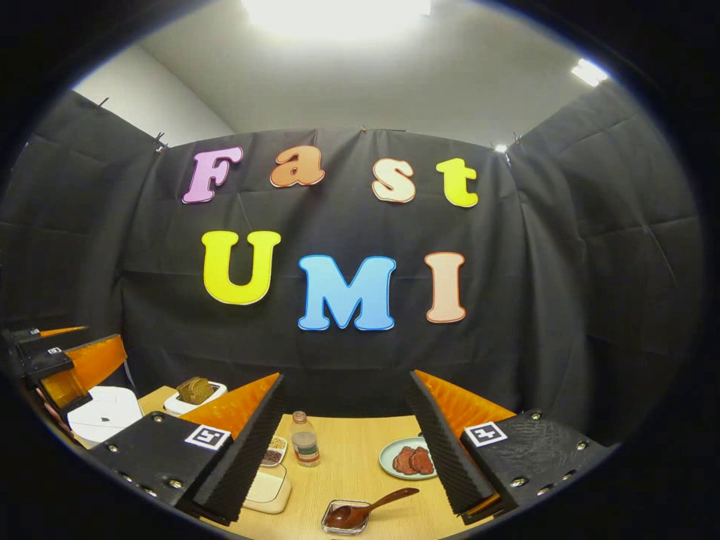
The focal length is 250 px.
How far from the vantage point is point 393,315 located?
92.2cm

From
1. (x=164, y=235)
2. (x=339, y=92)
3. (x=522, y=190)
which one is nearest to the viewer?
(x=164, y=235)

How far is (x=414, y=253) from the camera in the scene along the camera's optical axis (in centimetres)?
97.7

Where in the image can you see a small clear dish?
(331, 521)

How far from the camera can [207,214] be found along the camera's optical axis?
868mm

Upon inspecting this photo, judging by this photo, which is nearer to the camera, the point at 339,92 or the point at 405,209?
the point at 405,209

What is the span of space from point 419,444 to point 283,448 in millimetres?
401

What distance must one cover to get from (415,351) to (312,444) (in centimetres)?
58.8

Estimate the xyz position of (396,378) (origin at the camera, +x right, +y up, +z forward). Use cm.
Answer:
(15.2, -49.3, 87.5)

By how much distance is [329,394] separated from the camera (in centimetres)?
85.0

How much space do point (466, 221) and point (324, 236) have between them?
65.8cm

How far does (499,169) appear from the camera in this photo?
1141mm

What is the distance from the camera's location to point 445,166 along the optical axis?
1101mm

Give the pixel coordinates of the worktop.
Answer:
(351, 457)

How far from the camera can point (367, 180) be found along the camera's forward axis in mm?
1028

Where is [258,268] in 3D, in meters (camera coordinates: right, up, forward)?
(-0.401, 0.010, 0.893)

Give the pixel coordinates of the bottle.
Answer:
[304, 439]

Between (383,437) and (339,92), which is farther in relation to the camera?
(339,92)

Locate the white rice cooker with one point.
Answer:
(103, 412)

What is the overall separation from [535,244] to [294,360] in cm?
124.9

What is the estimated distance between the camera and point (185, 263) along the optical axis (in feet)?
2.669
